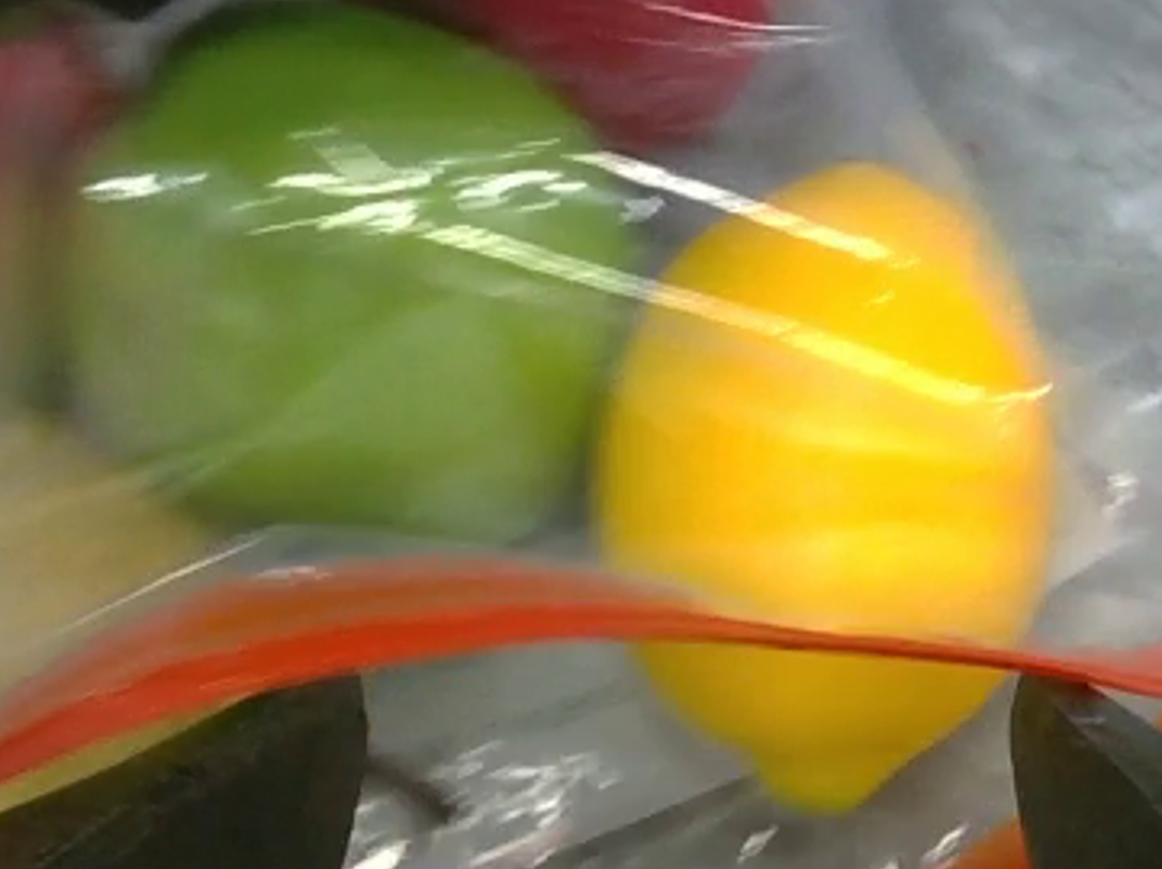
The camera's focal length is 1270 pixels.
Filling the blank in 'the green fruit at [349, 281] is to the ___ of the yellow fruit at [825, 448]', which word makes it false, left or right? -> right
Ranked by vertical place in the image, with rank 1 nearest the top edge, which of the yellow fruit at [825, 448] or the green fruit at [349, 281] has the higher-numbered rank? -> the yellow fruit
Compared with the left side of the image, does the right side show less or more of the green fruit at [349, 281]? -> less
Would taping a card over the left half of the image leave the yellow fruit at [825, 448] mostly uncovered? -> yes
